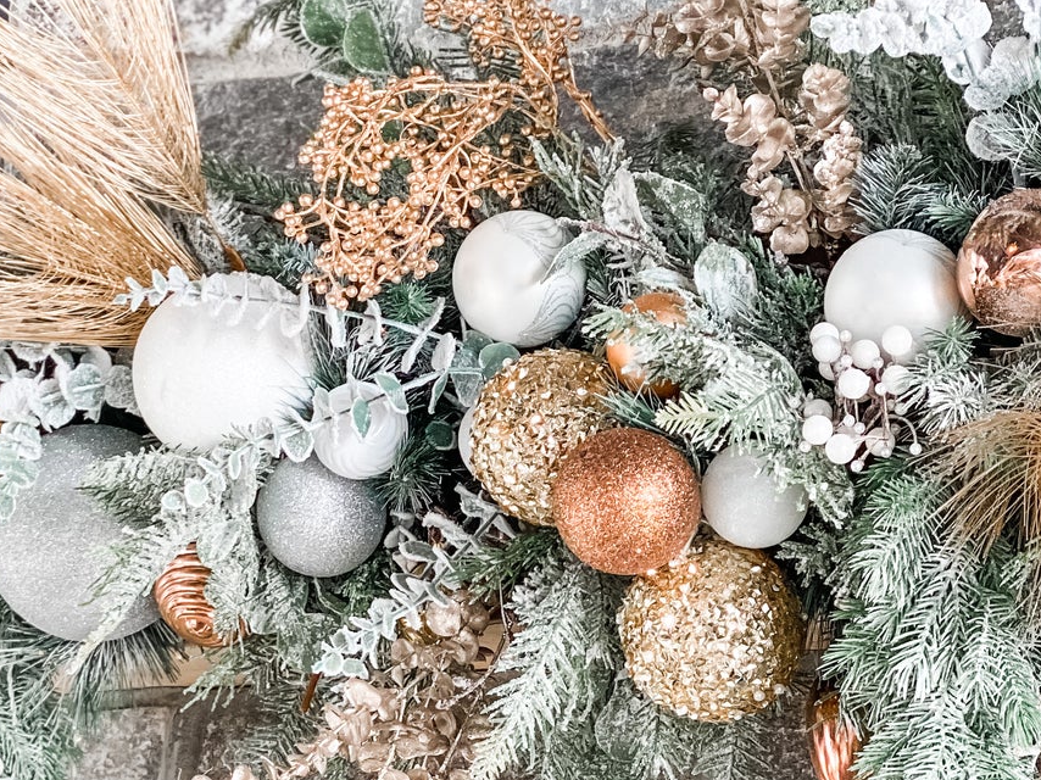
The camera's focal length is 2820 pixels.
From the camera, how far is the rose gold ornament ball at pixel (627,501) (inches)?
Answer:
~66.9 in.
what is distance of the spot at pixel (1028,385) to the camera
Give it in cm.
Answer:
~165.8 cm.
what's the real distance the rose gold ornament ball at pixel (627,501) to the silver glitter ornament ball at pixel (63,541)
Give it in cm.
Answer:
~43.5 cm.
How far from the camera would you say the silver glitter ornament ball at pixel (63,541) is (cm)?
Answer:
~193.3 cm.
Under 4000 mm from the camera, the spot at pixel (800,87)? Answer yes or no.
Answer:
Yes.
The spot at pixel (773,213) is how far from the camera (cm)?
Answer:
~177.3 cm.
